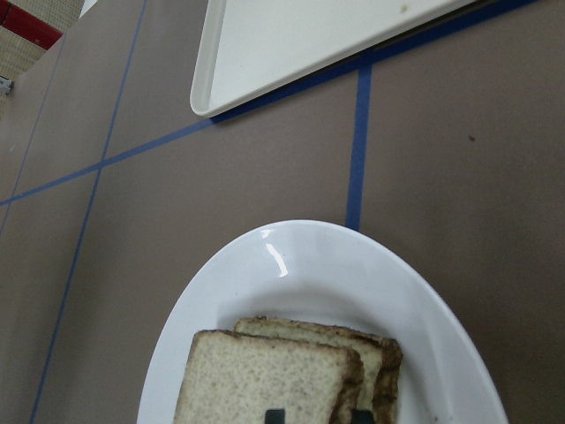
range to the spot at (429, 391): 6.5 inches
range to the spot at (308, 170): 11.1 inches
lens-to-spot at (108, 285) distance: 16.8 inches
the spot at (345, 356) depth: 6.6 inches
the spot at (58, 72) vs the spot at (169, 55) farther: the spot at (58, 72)
